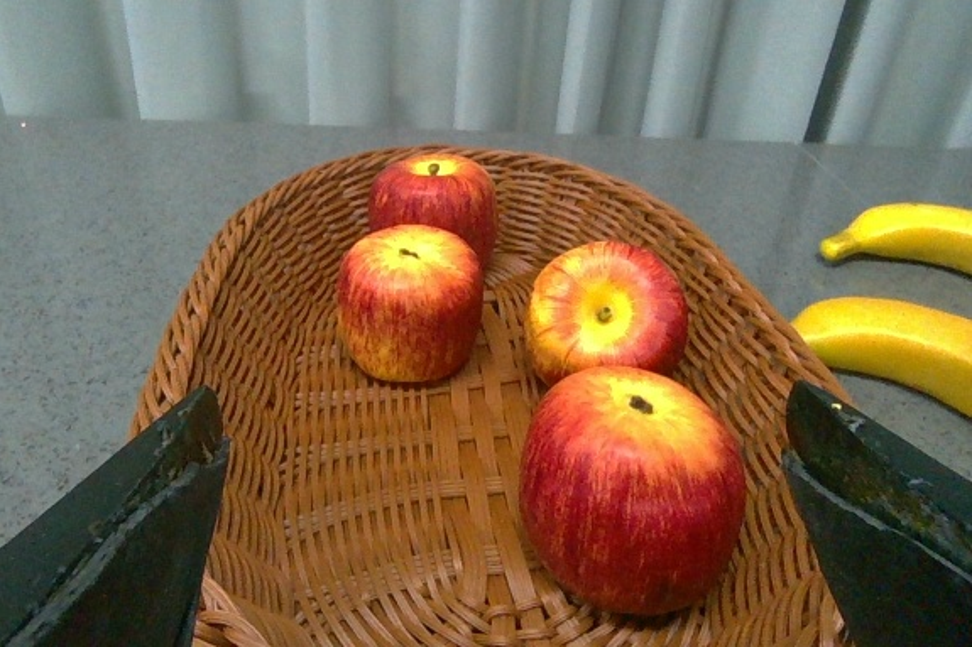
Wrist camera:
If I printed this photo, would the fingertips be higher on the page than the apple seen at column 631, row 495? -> Yes.
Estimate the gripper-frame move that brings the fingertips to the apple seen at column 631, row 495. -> The TCP reaches the apple seen at column 631, row 495 after a tool-frame translation of 4.7 centimetres to the right, 8.3 centimetres down and 5.0 centimetres forward.
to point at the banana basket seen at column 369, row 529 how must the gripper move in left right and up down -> I'd say 3.1 centimetres to the left and 13.7 centimetres down.
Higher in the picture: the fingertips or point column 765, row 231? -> In the picture, point column 765, row 231 appears higher than the fingertips.
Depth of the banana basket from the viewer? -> Around 24.1 centimetres.
